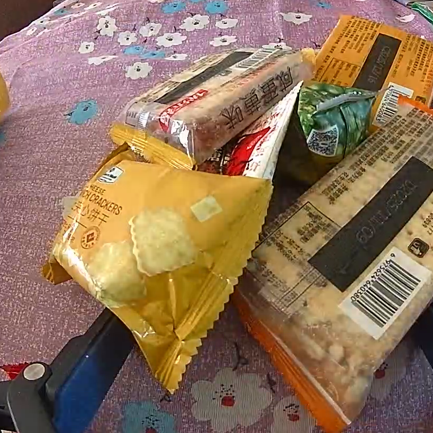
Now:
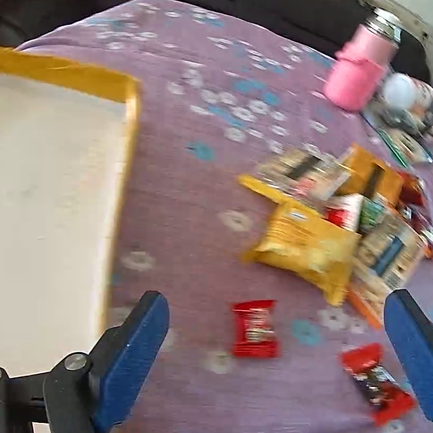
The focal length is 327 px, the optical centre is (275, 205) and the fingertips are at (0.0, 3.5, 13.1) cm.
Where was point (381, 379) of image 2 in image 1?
out of view
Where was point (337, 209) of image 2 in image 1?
[256, 132]
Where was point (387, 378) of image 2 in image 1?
out of view
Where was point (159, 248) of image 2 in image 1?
out of view
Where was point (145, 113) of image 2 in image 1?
[37, 92]
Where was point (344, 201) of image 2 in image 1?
[274, 112]
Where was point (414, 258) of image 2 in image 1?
out of view
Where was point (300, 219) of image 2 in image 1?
[110, 180]
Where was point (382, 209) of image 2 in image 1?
[387, 108]
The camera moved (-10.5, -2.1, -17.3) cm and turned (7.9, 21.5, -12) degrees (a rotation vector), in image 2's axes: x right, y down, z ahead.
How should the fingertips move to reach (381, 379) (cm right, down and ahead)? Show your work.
Same point in image 1: out of view, so can't triangulate
Depth ≈ 20.2 cm
Right of the camera ≈ 7.6 cm
Down from the camera ≈ 12.4 cm
Offset = (right, down, depth) − fingertips = (7.6, 12.4, 20.2) − (0.0, 3.5, 13.1) = (7.6, 8.9, 7.1) cm
Would closing now pinch that exact spot? no
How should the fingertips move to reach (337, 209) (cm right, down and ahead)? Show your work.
Same point in image 1: (256, 132)
Lens distortion: small
Without the rotation = (256, 132) rotated by (-7.9, -21.5, 12) degrees = (139, 158)
Parallax in x = 139 − 337 = -198 px
Pixels from centre = 139 − 275 = -136 px
Depth = (focal length × move right − pixels from centre × move ahead) ÷ parallax = (327 × (-10.5) − (-136) × (-17.3)) ÷ (-198) = (-3433.5 − 2352.8) ÷ (-198) = -5786.3 ÷ (-198) = 29.2 cm
Right of the camera = (x − centre x) × depth ÷ focal length = (337 − 275) × 29.2 ÷ 327 = 5.5 cm
Down from the camera = (y − centre y) × depth ÷ focal length = (209 − 205) × 29.2 ÷ 327 = 0.4 cm
Offset = (right, down, depth) − fingertips = (5.5, 0.4, 29.2) − (0.0, 3.5, 13.1) = (5.5, -3.1, 16.1) cm
Would closing now pinch that exact spot? no
